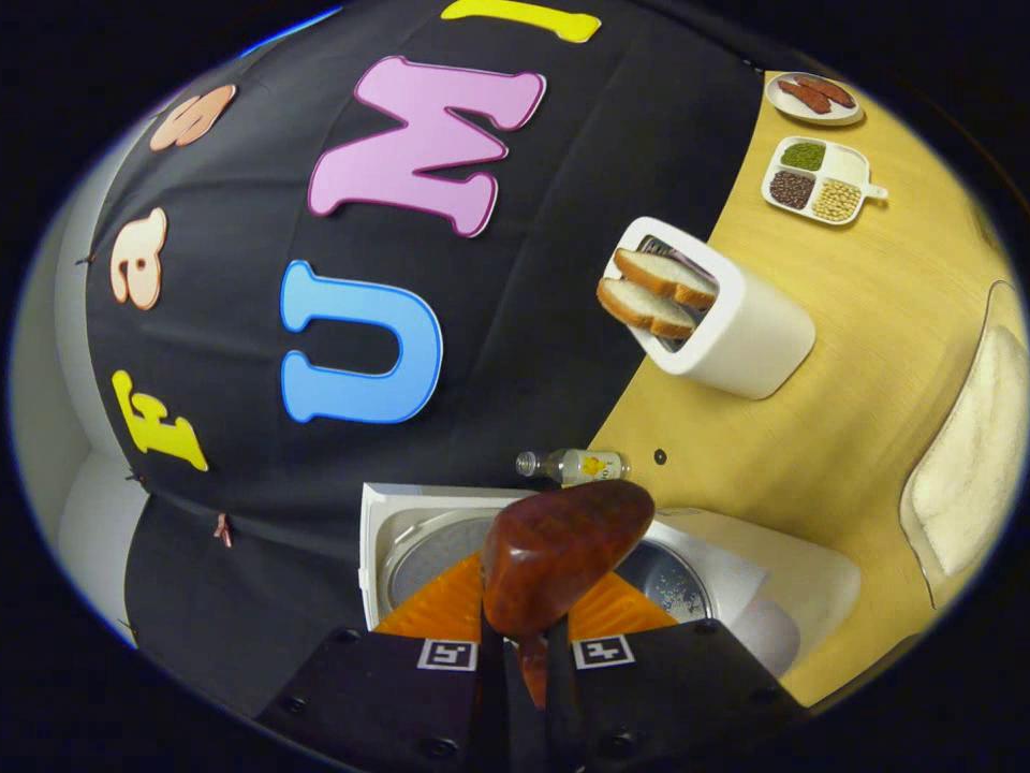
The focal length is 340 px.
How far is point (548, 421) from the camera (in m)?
0.659
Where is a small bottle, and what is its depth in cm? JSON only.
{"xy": [572, 465], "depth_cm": 50.8}
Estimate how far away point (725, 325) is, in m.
0.232
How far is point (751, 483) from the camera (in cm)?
32.6
